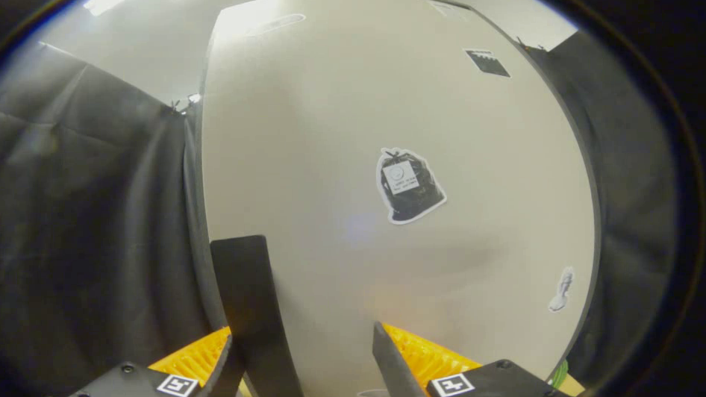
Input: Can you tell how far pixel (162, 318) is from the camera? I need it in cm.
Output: It's 46.5 cm away.
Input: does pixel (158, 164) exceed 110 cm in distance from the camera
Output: No
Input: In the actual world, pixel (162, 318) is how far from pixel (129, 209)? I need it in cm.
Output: ~39.9 cm
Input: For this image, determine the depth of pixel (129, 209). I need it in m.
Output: I'd estimate 0.512 m.
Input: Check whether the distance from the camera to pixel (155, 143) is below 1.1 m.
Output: Yes
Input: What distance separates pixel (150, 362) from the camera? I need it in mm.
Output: Around 336 mm.
